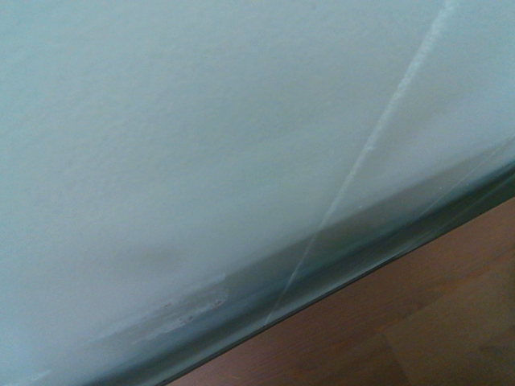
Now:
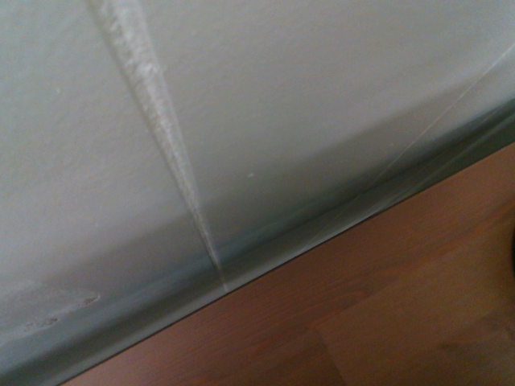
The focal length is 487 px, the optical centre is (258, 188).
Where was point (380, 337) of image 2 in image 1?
[432, 340]
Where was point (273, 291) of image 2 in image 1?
[347, 302]
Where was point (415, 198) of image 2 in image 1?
[455, 231]
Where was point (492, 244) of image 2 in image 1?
out of view
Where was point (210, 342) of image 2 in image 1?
[300, 342]
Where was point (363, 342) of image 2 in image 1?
[419, 344]
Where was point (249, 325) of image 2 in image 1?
[330, 329]
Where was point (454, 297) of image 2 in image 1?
[489, 310]
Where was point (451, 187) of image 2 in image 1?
[483, 223]
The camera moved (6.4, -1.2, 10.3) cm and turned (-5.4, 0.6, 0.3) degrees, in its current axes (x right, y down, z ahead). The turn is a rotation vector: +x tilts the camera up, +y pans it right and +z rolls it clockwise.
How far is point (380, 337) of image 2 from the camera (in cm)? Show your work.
Same point in image 1: (432, 340)
Lens distortion: small
With the camera's turn undone = (432, 340) rotated by (5.4, -0.6, -0.3) degrees = (423, 290)
Parallax in y = 290 − 337 = -47 px
Pixels from centre = 290 − 188 = 102 px
Depth = (focal length × move down − pixels from centre × move ahead) ÷ parallax = (487 × (-1.2) − 102 × 10.3) ÷ (-47) = (-584.4 − 1050.6) ÷ (-47) = -1635 ÷ (-47) = 34.8 cm
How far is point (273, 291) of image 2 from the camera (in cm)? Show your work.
Same point in image 1: (347, 302)
Lens distortion: small
With the camera's turn undone = (347, 302) rotated by (5.4, -0.6, -0.3) degrees = (341, 254)
Parallax in x = 341 − 273 = 68 px
Pixels from centre = 341 − 258 = 83 px
Depth = (focal length × move right − pixels from centre × move ahead) ÷ parallax = (487 × 6.4 − 83 × 10.3) ÷ 68 = (3116.8 − 854.9) ÷ 68 = 2261.9 ÷ 68 = 33.3 cm
